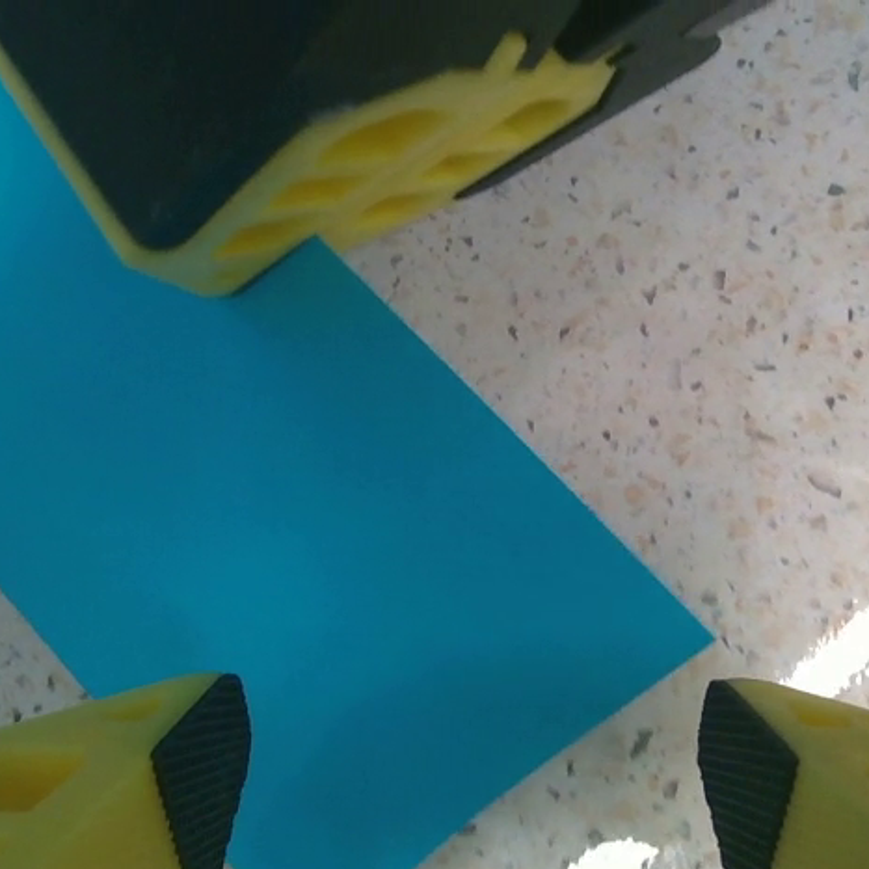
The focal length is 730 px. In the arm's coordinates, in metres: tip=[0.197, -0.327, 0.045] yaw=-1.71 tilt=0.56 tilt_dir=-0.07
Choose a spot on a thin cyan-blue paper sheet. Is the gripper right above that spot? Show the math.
Thin cyan-blue paper sheet: pixel (250, 484)
Going straight down, the gripper lands at: (483, 658)
Error right in the image ≈ -0.042 m
Error up in the image ≈ 0.031 m
Image right, in the arm's axes = (cos(yaw), sin(yaw)) = (cos(-1.71), sin(-1.71)) = (-0.139, -0.990)
Image up, in the arm's axes = (-sin(yaw), cos(yaw)) = (0.990, -0.139)
Move = error right · image right + error up · image up = -0.042 · (-0.139, -0.990) + 0.031 · (0.990, -0.139) = (0.037, 0.037) m
New position = tip + move = (0.197, -0.327) + (0.037, 0.037) = (0.234, -0.290) m
Distance to move = √(0.037² + 0.037²) = 0.052 m
Lined up (within 0.02 m)? 0.052 ≥ 0.02, so no
